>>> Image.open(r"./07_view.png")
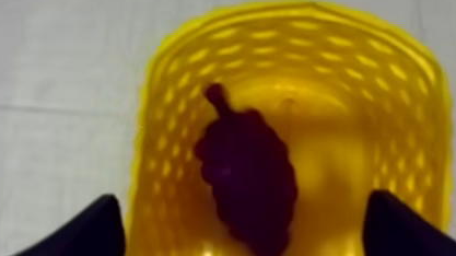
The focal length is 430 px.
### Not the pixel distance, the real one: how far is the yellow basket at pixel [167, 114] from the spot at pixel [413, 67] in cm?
~15.2 cm

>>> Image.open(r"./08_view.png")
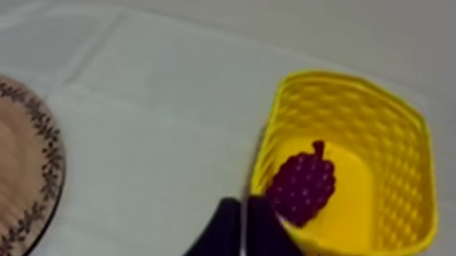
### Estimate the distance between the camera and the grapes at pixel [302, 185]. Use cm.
~42.2 cm

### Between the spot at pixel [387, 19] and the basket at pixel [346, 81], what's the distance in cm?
~18.2 cm

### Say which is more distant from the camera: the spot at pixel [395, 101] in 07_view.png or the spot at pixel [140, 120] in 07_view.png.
The spot at pixel [395, 101] in 07_view.png

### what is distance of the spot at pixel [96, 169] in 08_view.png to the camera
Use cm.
~44.7 cm

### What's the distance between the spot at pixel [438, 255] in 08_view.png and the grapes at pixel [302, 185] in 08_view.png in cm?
~19.8 cm

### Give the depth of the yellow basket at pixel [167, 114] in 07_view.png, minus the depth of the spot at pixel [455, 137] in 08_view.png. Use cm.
-32.5 cm

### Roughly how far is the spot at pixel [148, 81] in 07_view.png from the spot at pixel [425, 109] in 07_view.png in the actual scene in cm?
~16.6 cm

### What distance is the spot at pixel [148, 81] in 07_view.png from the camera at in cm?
~22.5 cm

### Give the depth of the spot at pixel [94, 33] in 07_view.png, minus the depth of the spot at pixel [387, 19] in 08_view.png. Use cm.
-22.3 cm

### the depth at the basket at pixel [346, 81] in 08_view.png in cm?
~46.0 cm

